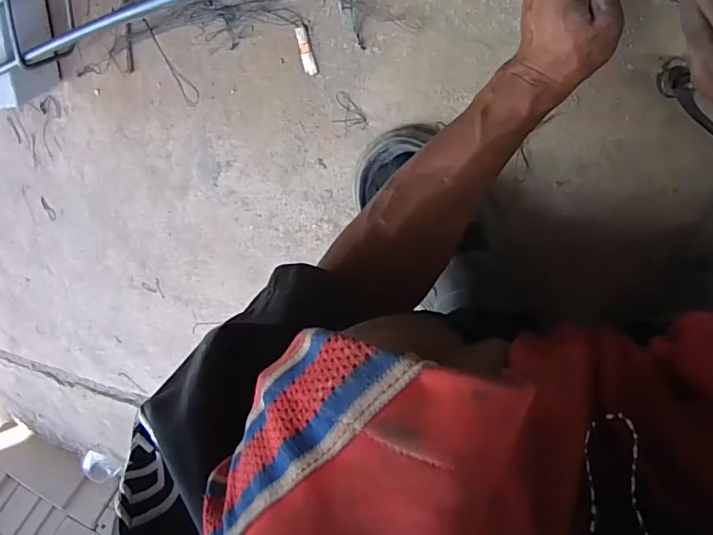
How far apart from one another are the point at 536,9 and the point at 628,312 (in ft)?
0.850

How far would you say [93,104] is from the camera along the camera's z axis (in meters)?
0.548

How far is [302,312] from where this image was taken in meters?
0.318

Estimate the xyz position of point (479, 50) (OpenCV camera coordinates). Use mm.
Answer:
(92, -169, 378)

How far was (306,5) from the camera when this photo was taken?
399 mm

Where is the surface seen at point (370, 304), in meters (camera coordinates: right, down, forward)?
(0.008, 0.024, 0.338)

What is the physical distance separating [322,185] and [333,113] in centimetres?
7.6

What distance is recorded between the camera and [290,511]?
113mm

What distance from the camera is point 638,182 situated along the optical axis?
1.302ft

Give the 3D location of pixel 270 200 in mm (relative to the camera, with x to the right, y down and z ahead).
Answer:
(-89, -66, 536)

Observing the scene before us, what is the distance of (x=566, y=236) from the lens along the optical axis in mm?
429

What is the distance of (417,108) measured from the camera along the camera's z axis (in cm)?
42.1

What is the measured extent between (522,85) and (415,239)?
11.6 cm

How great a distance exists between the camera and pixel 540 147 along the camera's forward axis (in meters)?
0.405

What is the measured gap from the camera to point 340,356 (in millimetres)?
124
